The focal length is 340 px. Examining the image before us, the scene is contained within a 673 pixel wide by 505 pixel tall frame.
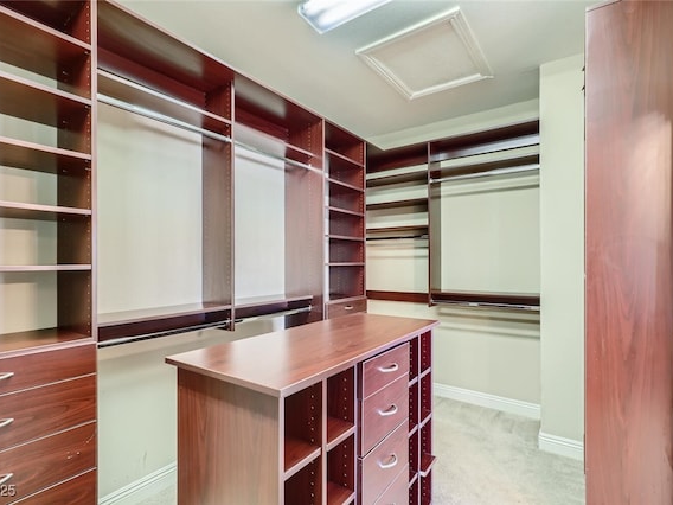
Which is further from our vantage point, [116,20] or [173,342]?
[173,342]

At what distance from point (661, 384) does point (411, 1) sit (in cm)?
207

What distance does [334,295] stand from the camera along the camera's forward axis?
320 cm

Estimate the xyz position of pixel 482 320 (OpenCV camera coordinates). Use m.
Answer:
(1.39, 0.65, 3.26)

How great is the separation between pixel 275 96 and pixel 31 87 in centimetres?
135

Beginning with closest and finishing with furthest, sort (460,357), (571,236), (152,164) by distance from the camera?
(152,164) → (571,236) → (460,357)

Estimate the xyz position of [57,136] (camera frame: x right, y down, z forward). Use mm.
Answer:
(-1358, -561, 1607)

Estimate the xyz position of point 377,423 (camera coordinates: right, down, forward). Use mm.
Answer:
(159, 673, 1328)

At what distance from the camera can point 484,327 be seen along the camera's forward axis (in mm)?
3254

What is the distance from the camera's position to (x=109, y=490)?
180cm

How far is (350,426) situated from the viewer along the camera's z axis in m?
1.23

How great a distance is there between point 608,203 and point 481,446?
1.98 metres

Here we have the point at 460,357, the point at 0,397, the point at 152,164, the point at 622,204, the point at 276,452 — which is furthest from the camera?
the point at 460,357

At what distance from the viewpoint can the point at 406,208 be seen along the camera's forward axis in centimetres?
366

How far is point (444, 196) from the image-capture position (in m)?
3.44

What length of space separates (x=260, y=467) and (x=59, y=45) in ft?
5.80

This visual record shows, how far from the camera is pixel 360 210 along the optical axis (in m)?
3.31

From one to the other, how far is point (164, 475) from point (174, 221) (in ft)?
5.15

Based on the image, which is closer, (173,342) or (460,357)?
(173,342)

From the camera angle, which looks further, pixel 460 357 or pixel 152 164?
pixel 460 357

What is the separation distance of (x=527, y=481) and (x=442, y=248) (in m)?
2.00

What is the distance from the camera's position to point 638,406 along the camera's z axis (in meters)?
1.31

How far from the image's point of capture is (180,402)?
1161 millimetres
